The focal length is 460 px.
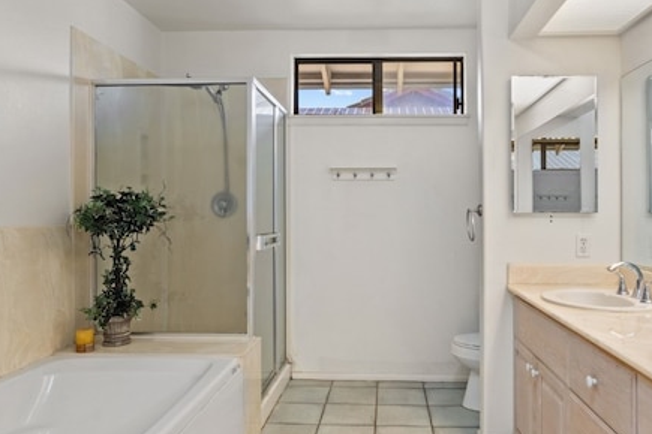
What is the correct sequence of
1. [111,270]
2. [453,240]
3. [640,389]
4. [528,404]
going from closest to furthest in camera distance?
[640,389] → [528,404] → [111,270] → [453,240]

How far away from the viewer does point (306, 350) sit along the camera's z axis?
3.37 m

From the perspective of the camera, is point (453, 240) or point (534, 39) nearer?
point (534, 39)

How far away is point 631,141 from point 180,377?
2.35 metres

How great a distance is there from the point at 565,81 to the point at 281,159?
1863mm

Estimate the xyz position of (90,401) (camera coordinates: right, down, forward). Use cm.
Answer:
(-98, 78, 206)

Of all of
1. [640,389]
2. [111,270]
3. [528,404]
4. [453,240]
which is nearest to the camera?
[640,389]

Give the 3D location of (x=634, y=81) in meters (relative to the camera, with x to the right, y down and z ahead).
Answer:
(1.47, -0.64, 2.05)

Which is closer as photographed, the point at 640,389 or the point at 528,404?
the point at 640,389

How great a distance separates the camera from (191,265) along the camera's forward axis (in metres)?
2.75

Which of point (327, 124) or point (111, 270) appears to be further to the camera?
point (327, 124)

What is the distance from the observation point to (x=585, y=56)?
7.21 ft

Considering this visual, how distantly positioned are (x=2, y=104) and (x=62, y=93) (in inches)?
16.7

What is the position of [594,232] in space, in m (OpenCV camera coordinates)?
(1.35, 0.08, 2.18)

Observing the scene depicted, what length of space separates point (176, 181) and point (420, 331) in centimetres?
190

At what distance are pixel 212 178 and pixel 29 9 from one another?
3.59 ft

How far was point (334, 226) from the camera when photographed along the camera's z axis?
3.34 m

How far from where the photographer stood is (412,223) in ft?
10.7

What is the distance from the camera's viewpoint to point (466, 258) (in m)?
3.21

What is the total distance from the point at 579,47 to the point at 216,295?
234cm

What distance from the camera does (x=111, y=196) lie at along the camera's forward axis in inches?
95.1

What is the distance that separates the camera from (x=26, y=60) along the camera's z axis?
7.19 feet

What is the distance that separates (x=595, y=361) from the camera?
51.4 inches
